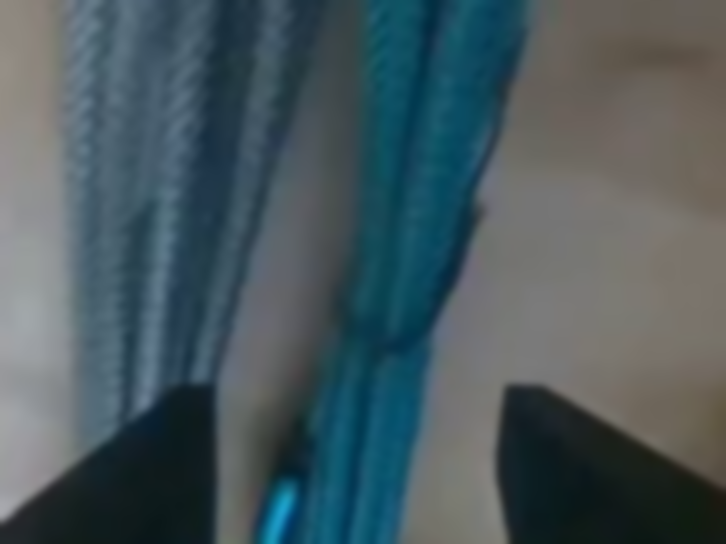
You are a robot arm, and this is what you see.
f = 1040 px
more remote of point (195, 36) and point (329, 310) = Point (329, 310)
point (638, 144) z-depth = 12.0 cm
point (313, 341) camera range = 13.9 cm
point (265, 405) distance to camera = 14.5 cm
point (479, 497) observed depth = 15.7 cm
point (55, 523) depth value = 6.8 cm
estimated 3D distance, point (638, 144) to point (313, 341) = 4.8 cm
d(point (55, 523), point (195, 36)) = 5.8 cm
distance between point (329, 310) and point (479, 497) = 4.1 cm
